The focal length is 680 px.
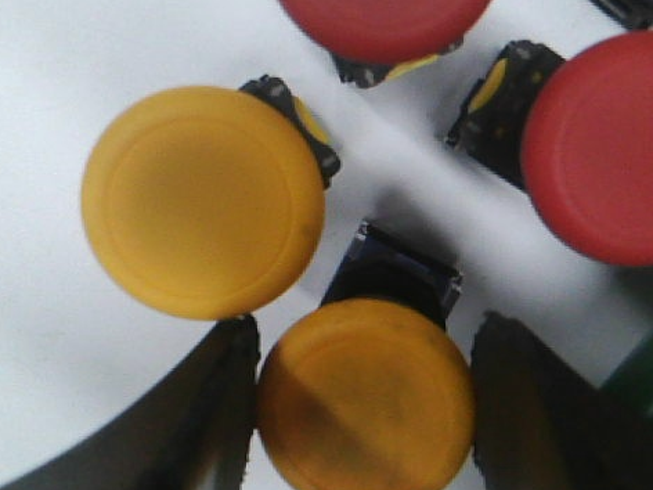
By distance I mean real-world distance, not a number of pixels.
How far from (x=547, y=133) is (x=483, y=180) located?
7.7 cm

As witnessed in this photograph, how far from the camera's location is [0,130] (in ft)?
0.593

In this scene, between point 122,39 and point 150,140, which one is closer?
point 150,140

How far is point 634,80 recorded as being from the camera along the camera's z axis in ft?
0.338

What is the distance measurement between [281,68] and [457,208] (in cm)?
6.0

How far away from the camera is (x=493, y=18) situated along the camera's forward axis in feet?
0.568

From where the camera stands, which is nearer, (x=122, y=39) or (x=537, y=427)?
(x=537, y=427)

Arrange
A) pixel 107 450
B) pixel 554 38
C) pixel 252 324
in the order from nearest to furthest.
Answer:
pixel 107 450, pixel 252 324, pixel 554 38

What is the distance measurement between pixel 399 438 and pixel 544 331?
0.295 feet

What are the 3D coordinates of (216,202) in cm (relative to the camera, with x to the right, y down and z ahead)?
(-1.7, -0.7, 10.7)

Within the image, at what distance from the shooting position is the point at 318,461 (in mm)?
119

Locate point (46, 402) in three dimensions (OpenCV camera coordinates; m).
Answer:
(-0.077, 0.043, 0.197)

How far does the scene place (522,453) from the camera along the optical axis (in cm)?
9.9

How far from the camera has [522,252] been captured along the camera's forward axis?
187 millimetres

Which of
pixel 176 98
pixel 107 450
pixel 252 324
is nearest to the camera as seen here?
pixel 107 450

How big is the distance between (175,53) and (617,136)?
4.55 inches

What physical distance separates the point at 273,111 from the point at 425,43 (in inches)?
1.03

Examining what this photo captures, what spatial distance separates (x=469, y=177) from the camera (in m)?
0.183

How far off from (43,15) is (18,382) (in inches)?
3.88

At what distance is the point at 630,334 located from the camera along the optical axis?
0.628ft

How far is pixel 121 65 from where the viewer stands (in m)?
0.177

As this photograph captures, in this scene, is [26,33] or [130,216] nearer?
[130,216]

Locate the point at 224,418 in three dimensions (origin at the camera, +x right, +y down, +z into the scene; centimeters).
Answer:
(-1.5, 2.5, 10.3)
